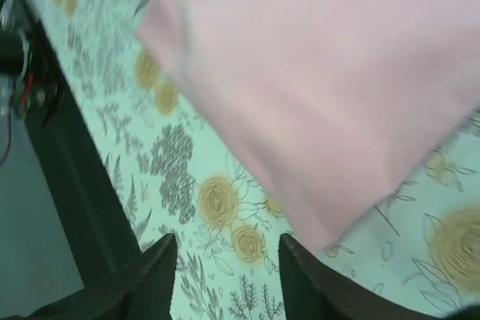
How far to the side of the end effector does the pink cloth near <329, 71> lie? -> Probably 5.5 cm to the right.
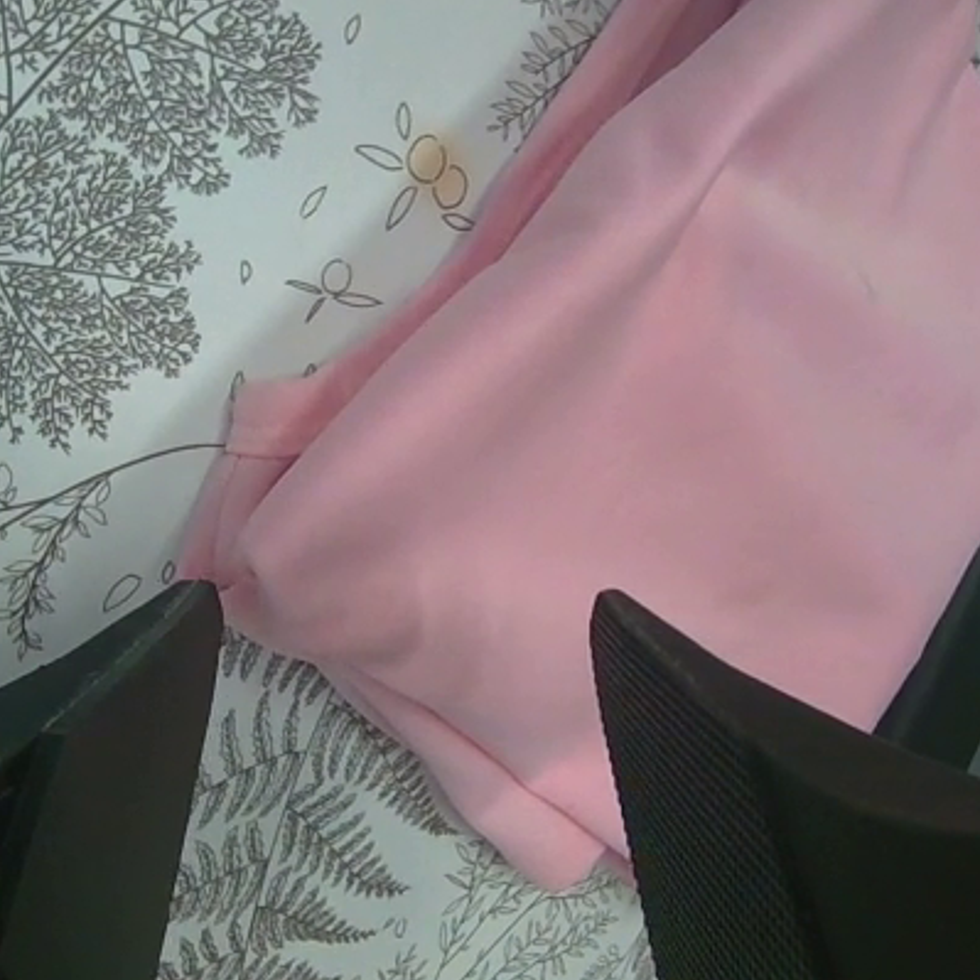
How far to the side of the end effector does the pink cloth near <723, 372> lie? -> Probably 6.7 cm to the right.
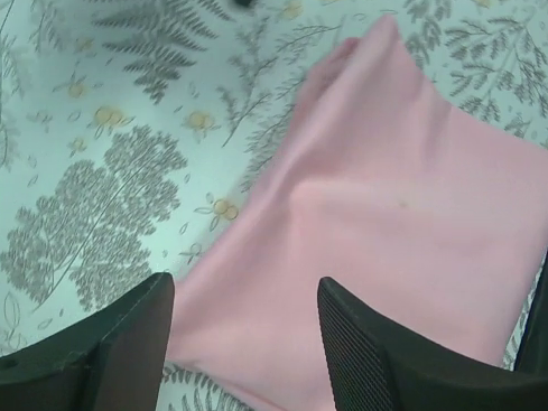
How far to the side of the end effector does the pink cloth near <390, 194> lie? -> Probably 8.9 cm to the right.
